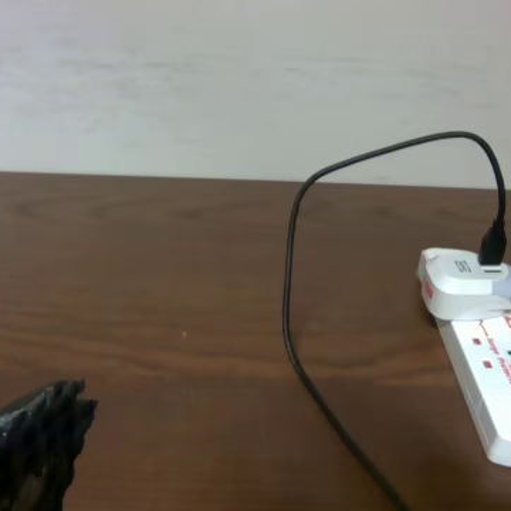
Input: Am I to the right of the white adapter at 470,291, meaning I should slide left? Reply YES or NO.
Output: NO
Input: Robot self-check: advance 4 inches in gripper direction; still short of the white adapter at 470,291? Reply YES or NO.
Output: YES
